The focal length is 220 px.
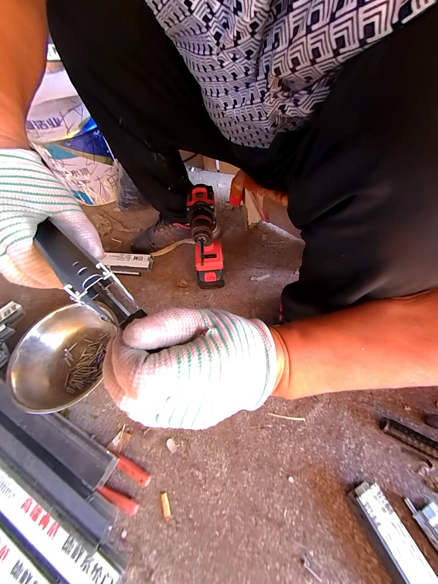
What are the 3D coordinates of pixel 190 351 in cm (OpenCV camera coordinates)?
(-1.7, 3.6, 13.2)

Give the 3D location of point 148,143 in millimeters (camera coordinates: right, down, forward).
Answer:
(-143, -302, 441)

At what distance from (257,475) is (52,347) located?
52.7cm

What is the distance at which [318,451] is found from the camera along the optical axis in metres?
0.40

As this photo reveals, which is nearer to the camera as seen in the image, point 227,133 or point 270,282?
point 227,133

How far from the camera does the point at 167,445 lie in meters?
0.42

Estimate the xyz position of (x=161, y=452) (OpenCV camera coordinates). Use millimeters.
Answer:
(-112, 309, 416)

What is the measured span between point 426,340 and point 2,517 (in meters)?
0.64

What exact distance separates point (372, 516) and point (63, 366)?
2.172 feet

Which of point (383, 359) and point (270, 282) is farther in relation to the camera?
point (270, 282)

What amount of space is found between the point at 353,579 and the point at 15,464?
1.888 feet

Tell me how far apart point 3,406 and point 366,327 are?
64.7cm

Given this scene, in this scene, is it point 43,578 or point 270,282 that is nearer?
point 43,578

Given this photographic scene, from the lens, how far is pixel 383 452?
39.2 cm

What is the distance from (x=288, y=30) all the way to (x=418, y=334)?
0.706 ft

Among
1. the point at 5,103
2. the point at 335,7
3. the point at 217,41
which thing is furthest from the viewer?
the point at 5,103

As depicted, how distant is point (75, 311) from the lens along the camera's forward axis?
0.54 metres

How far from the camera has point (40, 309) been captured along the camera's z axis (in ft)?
2.01

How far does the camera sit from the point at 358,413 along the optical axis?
426 millimetres

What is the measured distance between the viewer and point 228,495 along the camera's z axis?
14.79 inches

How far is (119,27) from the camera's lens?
1.061 ft

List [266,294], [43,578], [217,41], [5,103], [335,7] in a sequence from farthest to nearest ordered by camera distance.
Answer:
[266,294]
[43,578]
[5,103]
[217,41]
[335,7]

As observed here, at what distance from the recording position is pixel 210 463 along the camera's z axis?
0.40 meters
